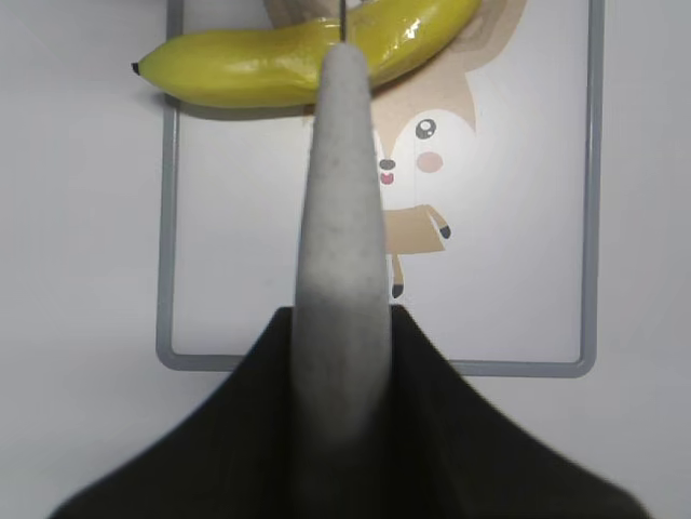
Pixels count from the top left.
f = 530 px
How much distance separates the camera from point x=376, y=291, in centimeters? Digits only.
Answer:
9.4
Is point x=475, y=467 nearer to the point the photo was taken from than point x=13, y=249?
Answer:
yes
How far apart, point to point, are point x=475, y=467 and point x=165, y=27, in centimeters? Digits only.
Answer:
27.2
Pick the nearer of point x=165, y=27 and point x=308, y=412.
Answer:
point x=308, y=412
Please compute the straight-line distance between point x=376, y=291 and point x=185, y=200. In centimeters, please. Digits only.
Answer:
19.9
